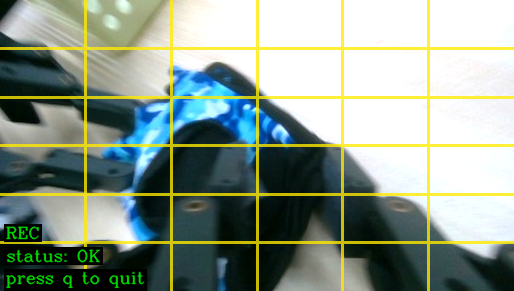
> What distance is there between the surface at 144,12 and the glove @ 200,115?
About 0.14 m
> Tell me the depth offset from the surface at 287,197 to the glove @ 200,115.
About 0.02 m
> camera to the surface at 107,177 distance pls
About 0.13 m
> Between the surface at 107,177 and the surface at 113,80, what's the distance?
About 0.11 m
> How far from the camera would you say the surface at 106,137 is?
About 0.18 m
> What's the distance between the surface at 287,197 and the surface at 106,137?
About 0.15 m
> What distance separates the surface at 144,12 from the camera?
About 0.20 m
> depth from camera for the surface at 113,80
About 0.20 m
